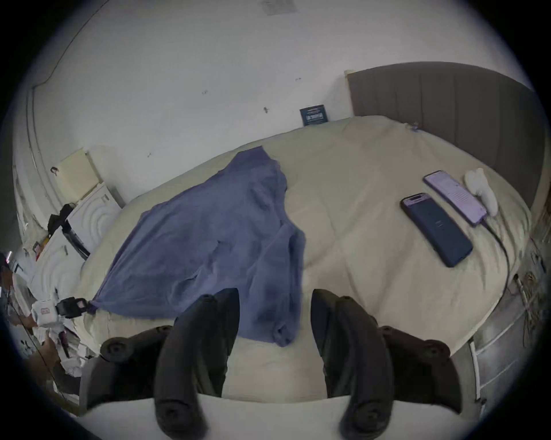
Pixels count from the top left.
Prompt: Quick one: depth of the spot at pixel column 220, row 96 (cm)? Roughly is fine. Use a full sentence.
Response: The range from the camera to the spot at pixel column 220, row 96 is 83 cm.

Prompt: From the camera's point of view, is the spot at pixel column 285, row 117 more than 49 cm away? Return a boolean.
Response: true

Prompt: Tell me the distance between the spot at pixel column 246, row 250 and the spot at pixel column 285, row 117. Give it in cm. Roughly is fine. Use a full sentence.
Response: The distance from the spot at pixel column 246, row 250 to the spot at pixel column 285, row 117 is 103 cm.

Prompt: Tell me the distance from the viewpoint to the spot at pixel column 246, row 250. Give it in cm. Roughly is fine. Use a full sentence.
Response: The distance between the lens and the spot at pixel column 246, row 250 is 25 cm.

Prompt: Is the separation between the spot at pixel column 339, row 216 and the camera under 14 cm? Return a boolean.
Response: false

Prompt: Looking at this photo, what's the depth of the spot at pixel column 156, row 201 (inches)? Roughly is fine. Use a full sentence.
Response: The camera sees the spot at pixel column 156, row 201 at a depth of 28 in.

